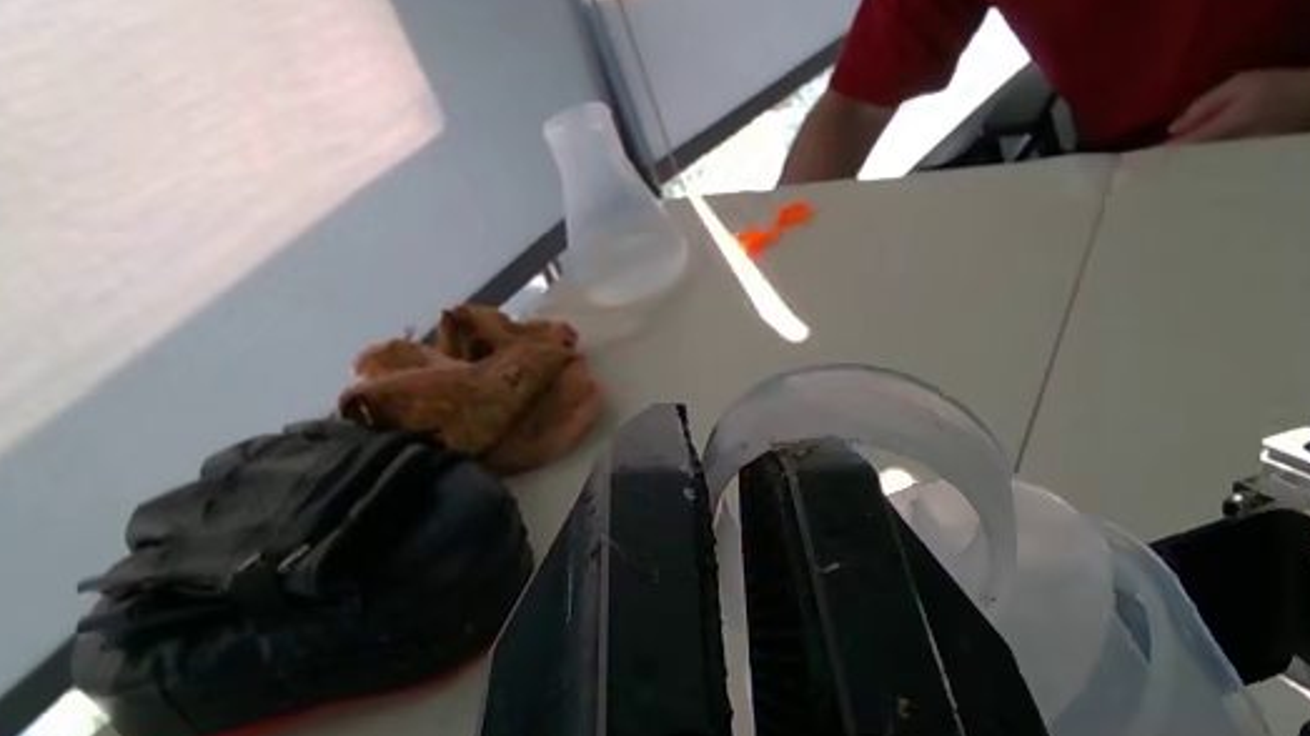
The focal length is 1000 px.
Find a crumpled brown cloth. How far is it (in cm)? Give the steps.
Location: (474, 386)
Edges: (385, 343), (600, 424)
Size in the image = sqrt((600 - 385)^2 + (424 - 343)^2) = 230 px
Actual size: about 13.9 cm
Depth = focal length * actual size / size in the image = 1000 * 13.9 / 230 = 60.4 cm
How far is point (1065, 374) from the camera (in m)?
0.491
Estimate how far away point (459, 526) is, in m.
0.455
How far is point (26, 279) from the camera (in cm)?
68.8
